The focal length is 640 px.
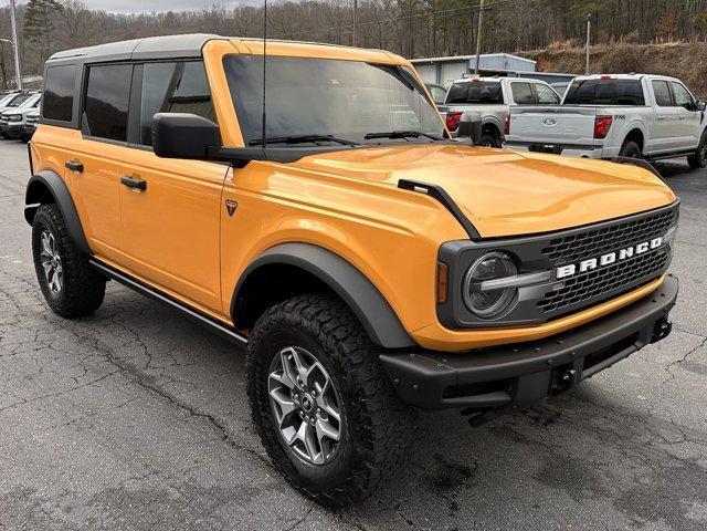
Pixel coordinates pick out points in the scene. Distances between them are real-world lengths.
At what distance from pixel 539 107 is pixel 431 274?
32.5ft

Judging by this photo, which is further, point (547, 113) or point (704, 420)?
point (547, 113)

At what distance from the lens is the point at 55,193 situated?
4.54 m

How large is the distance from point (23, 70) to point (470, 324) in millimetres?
90780

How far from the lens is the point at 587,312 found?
2.52 metres

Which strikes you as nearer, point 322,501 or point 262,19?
point 322,501

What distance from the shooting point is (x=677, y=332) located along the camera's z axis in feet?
15.5

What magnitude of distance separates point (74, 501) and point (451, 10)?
79.7 meters

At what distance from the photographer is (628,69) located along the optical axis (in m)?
53.0

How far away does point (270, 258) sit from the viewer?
2688mm

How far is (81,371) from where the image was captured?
4.01 meters

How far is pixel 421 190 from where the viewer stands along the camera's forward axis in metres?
2.28

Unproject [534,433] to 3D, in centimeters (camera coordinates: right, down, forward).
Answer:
(93, 87, 330)

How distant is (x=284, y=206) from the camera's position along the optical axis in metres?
2.71

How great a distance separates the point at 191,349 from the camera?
437 centimetres

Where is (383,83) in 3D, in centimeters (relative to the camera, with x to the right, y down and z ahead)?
(18, -110, 385)

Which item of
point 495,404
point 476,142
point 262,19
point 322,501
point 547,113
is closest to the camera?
point 495,404

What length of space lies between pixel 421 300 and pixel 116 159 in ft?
8.31

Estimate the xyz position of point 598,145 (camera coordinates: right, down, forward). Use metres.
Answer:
(4.01, -1.97, 10.45)

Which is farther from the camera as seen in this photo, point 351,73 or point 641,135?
point 641,135

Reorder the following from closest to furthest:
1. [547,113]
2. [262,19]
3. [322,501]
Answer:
[322,501], [262,19], [547,113]

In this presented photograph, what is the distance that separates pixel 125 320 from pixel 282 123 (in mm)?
2502

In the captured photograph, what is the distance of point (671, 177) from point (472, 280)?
41.7 ft
